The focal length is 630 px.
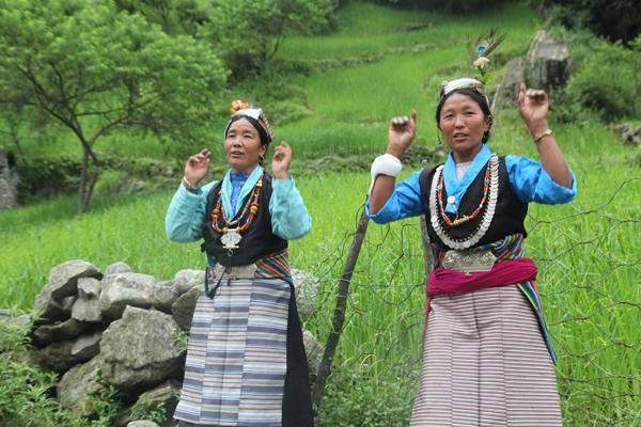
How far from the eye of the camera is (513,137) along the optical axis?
979 centimetres

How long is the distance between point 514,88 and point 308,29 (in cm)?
975

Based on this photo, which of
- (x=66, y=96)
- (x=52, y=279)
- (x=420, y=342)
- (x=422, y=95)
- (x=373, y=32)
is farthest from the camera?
(x=373, y=32)

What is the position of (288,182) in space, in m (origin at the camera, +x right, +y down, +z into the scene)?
(-0.12, -0.12, 2.39)

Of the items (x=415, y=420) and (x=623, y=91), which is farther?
(x=623, y=91)

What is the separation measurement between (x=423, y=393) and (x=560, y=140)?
849 cm

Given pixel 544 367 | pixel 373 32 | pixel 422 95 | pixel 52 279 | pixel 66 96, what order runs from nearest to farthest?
pixel 544 367 → pixel 52 279 → pixel 66 96 → pixel 422 95 → pixel 373 32

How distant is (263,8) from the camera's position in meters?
17.5

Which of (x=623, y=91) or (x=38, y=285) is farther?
(x=623, y=91)

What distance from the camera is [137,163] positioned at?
476 inches

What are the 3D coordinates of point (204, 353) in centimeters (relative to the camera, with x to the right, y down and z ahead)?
(-46, 56, 250)

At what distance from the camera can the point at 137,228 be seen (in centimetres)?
667

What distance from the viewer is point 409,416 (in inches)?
114

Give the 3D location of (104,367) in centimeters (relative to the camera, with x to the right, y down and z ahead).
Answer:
(-115, 82, 335)

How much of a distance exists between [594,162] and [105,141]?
33.5ft

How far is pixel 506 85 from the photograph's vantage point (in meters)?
11.8

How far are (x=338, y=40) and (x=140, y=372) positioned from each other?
22.5 meters

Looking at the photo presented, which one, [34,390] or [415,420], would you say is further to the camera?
[34,390]

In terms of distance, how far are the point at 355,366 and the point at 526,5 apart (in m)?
24.5

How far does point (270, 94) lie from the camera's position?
57.8 feet

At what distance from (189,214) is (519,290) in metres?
1.34

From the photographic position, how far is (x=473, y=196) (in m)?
2.14

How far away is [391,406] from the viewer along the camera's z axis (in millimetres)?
2988
